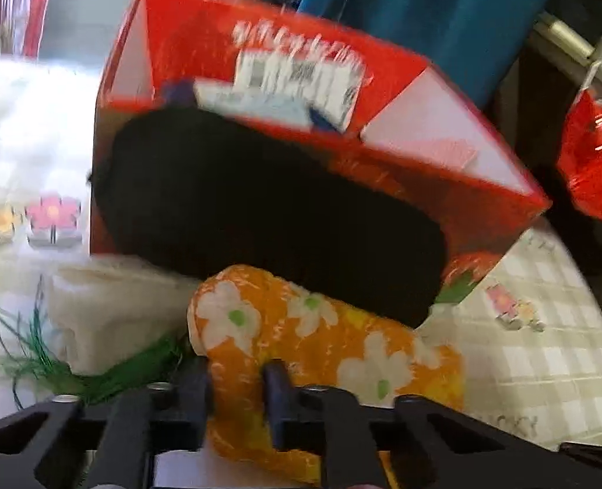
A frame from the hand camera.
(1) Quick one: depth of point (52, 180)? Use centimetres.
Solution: 29.5 centimetres
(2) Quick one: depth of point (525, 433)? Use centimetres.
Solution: 30.4 centimetres
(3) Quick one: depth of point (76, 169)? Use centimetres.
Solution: 31.2 centimetres
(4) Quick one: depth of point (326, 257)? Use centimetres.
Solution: 23.6 centimetres
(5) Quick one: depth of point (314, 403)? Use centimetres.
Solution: 9.8 centimetres
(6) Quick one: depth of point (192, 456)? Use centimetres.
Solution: 20.2 centimetres
